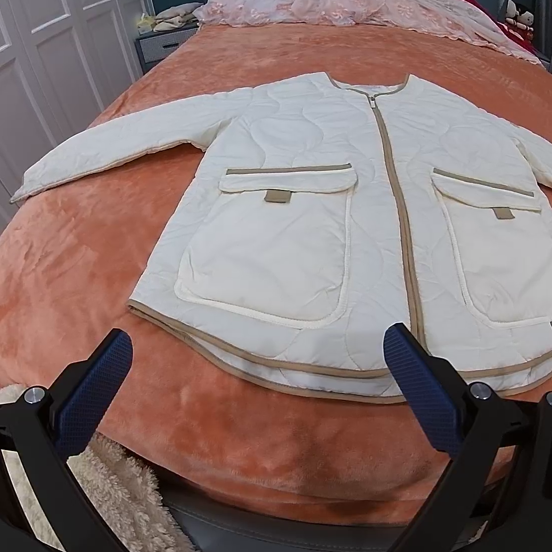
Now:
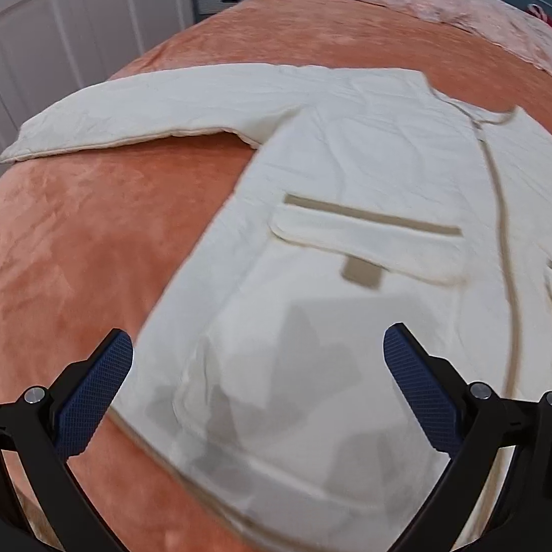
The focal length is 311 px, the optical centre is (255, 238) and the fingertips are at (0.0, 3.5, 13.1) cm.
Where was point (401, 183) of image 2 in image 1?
[303, 148]
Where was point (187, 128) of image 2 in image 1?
[157, 145]
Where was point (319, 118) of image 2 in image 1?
[244, 122]
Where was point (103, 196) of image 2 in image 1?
[106, 200]
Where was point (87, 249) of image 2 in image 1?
[103, 231]
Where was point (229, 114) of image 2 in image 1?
[183, 132]
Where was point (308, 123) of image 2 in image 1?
[236, 127]
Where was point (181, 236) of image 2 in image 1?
[164, 209]
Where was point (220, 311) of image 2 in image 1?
[194, 234]
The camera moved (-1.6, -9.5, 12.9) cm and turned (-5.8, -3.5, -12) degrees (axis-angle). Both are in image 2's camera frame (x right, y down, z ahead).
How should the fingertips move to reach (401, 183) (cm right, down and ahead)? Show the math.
Match in image 1: (303, 148)
Lens distortion: significant, but it mostly cancels in the depth
With the camera's turn undone = (303, 148) rotated by (5.8, 3.5, 12) degrees = (347, 126)
Disparity in y = 126 - 183 = -57 px
Pixels from centre = 126 - 238 = -112 px
Depth = (focal length × move down - pixels from centre × move ahead) / disparity = (311 × (-9.5) - (-112) × 12.9) / (-57) = (-2954.5 - (-1444.8)) / (-57) = -1509.7 / (-57) = 26.5 cm
Right of the camera ≈ 13.6 cm
Down from the camera ≈ -5.1 cm
From the fingertips = (right, down, depth) - fingertips = (13.6, -5.1, 26.5) - (0.0, 3.5, 13.1) = (13.6, -8.6, 13.4) cm
Would the fingertips close on that exact spot? no
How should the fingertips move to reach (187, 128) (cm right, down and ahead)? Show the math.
Match in image 1: (157, 145)
Lens distortion: too large to triangulate
Depth ≈ 29.5 cm
Right of the camera ≈ -6.9 cm
Down from the camera ≈ -11.1 cm
From the fingertips = (right, down, depth) - fingertips = (-6.9, -11.1, 29.5) - (0.0, 3.5, 13.1) = (-6.9, -14.6, 16.4) cm
Would the fingertips close on that exact spot? no
